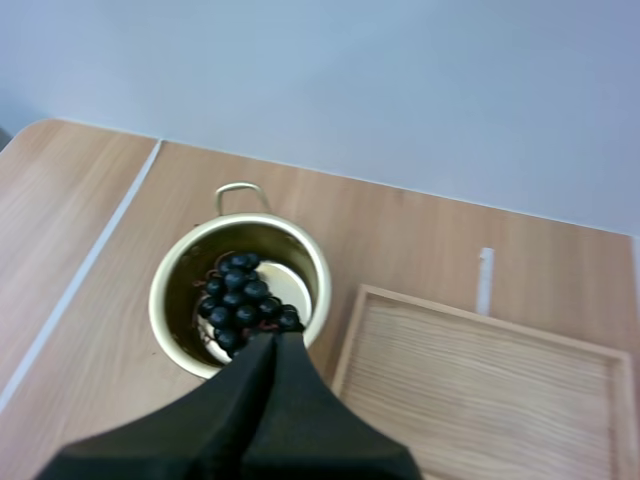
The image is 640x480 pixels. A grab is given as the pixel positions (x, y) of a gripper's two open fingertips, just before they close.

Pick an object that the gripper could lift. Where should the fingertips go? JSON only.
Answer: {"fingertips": [[469, 334], [474, 307]]}

